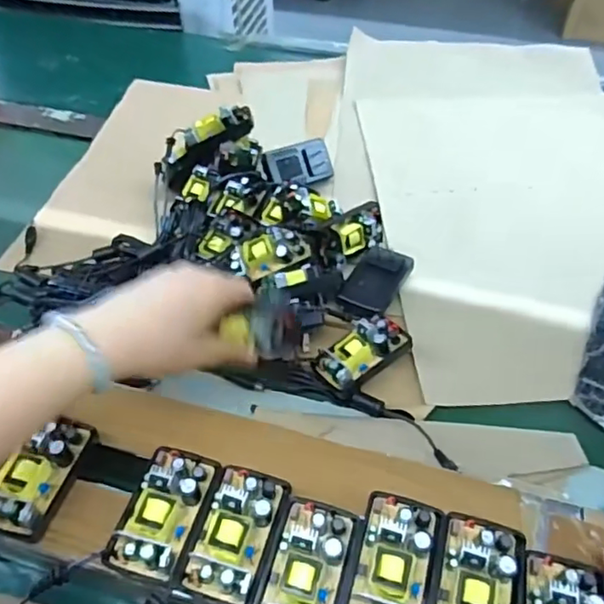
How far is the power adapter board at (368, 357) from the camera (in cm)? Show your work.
Opposite edges: (324, 379), (397, 324)
Actual size ≈ 7.9 cm
Size in pixels = sqrt((397 - 324)^2 + (379 - 324)^2) = 91 px
Focal length ≈ 580 px
Depth = focal length * actual size / size in pixels = 580 * 7.9 / 91 = 50.4 cm
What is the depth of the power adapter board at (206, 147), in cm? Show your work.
Opposite edges: (165, 178), (249, 107)
Actual size ≈ 12.5 cm
Size in pixels = sqrt((249 - 165)^2 + (178 - 107)^2) = 110 px
Depth = focal length * actual size / size in pixels = 580 * 12.5 / 110 = 65.9 cm
